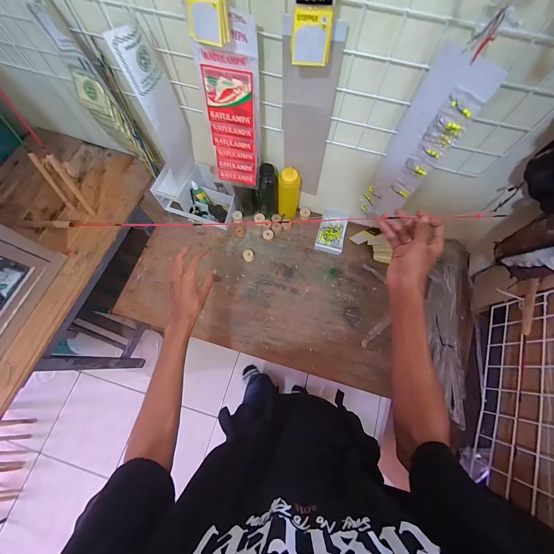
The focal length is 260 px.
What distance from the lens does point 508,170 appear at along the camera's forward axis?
20.73 inches

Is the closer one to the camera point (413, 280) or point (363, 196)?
point (413, 280)

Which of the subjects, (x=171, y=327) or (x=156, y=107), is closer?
(x=171, y=327)

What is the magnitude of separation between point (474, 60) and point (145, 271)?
850 millimetres

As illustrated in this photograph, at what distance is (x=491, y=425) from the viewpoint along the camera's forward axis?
61.5 centimetres

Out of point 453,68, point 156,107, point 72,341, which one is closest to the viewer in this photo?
point 453,68

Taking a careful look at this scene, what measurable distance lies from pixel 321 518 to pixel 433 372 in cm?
25.0

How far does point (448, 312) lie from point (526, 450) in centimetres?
32.2

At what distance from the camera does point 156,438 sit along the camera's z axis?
1.253 feet

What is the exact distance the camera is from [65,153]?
2.693 feet

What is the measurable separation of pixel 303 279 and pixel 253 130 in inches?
16.36

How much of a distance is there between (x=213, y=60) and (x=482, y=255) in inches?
34.69

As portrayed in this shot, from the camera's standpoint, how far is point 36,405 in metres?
1.32

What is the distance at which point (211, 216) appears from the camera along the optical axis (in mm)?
826

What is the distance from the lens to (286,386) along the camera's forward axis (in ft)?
4.48

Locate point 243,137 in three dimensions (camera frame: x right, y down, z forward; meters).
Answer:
(-0.077, -0.315, 0.588)

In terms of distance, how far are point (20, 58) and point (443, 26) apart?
3.074 feet

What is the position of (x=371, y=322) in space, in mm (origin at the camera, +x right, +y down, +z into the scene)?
(272, 134, 733)

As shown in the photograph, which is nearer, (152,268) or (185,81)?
(185,81)

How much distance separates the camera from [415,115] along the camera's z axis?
0.46m

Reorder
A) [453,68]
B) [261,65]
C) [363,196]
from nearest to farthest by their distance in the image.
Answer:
[453,68], [261,65], [363,196]

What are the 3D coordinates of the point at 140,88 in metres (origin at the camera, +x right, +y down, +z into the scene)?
(-0.261, -0.361, 0.502)

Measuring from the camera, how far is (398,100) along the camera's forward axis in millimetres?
463
